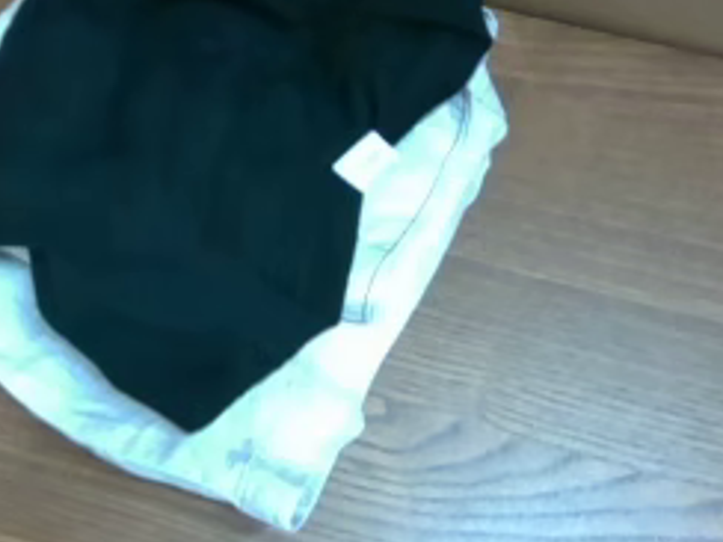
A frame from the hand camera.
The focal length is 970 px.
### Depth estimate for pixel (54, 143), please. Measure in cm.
Estimated at 44.3 cm.

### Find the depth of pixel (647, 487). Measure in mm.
522 mm, roughly.

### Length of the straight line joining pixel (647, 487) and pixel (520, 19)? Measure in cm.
roughly 28.3 cm

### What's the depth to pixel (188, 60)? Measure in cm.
About 46.8 cm from the camera.

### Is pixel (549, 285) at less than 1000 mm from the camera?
Yes

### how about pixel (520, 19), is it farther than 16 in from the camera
Yes

